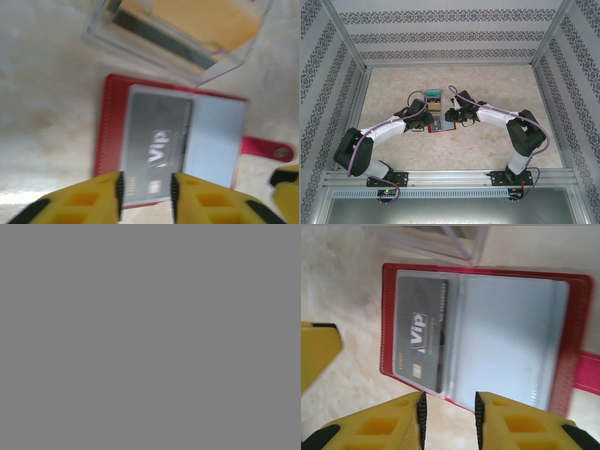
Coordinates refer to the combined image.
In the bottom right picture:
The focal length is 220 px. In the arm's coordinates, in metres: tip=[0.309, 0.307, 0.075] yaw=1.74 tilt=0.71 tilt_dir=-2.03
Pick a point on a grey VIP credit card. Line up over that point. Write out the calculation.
Grey VIP credit card: at (420, 332)
Spot straight below the gripper: (499, 372)
Gap right in the picture ≈ -0.064 m
Gap up in the picture ≈ 0.021 m
Picture right, in the arm's axes = (cos(yaw), sin(yaw)) = (cos(1.74), sin(1.74)) = (-0.168, 0.986)
Picture up, in the arm's axes = (-sin(yaw), cos(yaw)) = (-0.986, -0.168)
Move = gap right × picture right + gap up × picture up = -0.064 × (-0.168, 0.986) + 0.021 × (-0.986, -0.168) = (-0.010, -0.067) m
Goal = tip + move = (0.309, 0.307) + (-0.010, -0.067) = (0.299, 0.240) m
Length of the move = √((-0.010)² + (-0.067)²) = 0.068 m
Lined up before moving (within 0.02 m)? 0.068 ≥ 0.02, so no
